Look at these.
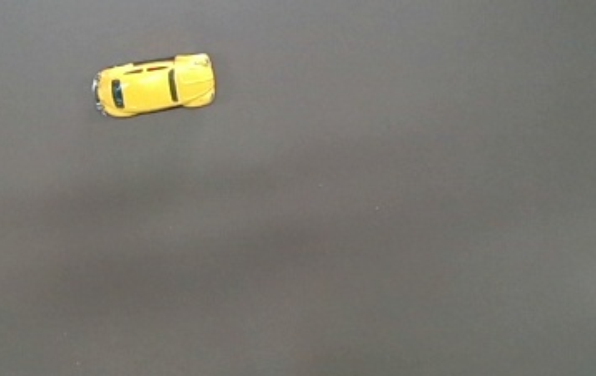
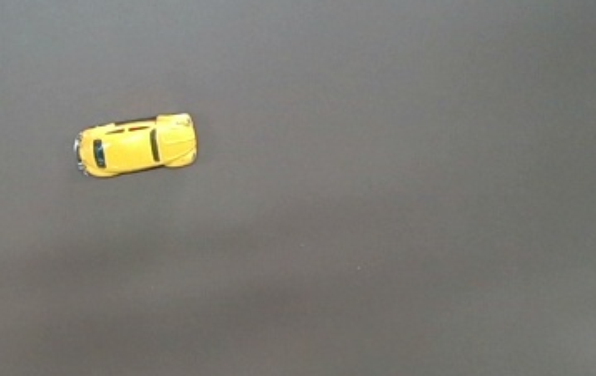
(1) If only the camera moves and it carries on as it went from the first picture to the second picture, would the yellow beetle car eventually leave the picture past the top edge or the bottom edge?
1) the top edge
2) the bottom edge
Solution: 2
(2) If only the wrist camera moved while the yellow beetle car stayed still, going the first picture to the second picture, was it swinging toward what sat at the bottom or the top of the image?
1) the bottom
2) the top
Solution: 2
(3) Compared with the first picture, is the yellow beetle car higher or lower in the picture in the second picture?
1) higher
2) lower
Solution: 2
